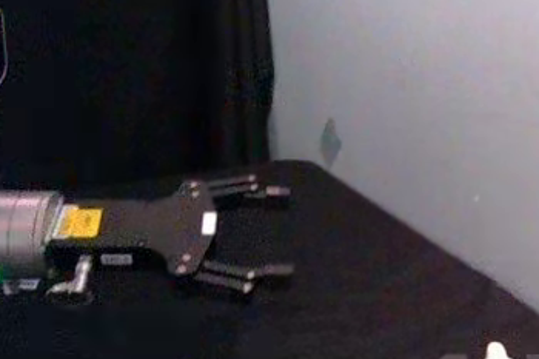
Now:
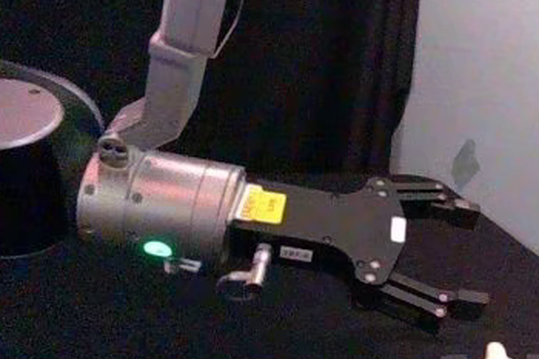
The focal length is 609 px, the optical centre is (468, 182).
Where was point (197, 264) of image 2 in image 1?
[36, 281]
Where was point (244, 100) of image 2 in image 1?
[104, 110]
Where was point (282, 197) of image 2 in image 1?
[98, 212]
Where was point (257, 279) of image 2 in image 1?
[79, 287]
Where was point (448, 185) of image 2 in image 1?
[317, 163]
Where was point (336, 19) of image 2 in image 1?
[186, 17]
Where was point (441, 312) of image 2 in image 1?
[248, 287]
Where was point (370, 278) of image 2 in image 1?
[181, 269]
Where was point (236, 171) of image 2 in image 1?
[47, 197]
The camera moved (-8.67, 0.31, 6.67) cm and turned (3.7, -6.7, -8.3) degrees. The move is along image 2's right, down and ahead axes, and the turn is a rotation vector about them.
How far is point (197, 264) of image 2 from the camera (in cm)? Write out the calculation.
Same point in image 1: (36, 281)
Lens distortion: too large to triangulate
Depth by eye ≈ 34.5 cm
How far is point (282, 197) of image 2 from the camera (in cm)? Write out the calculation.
Same point in image 1: (98, 212)
Lens distortion: small
With the camera's turn undone = (98, 212) rotated by (-3.7, 6.7, 8.3) degrees = (185, 203)
Disparity in x = 185 - 282 = -97 px
Pixels from centre = 185 - 468 = -283 px
Depth = (focal length × move right - pixels from centre × move ahead) / disparity = (609 × (-8.67) - (-283) × 6.67) / (-97) = (-5280.03 - (-1887.61)) / (-97) = -3392.42 / (-97) = 35.0 cm
